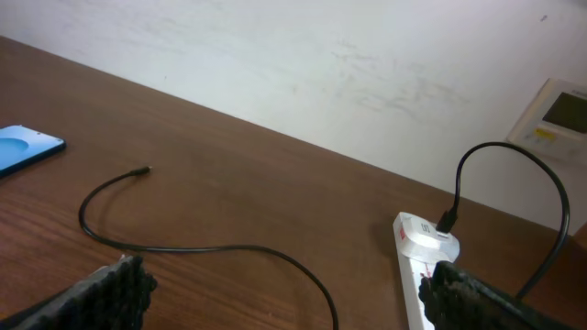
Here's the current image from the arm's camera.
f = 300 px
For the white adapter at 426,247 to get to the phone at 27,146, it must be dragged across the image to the left.
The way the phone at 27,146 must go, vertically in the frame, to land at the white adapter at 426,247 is down.
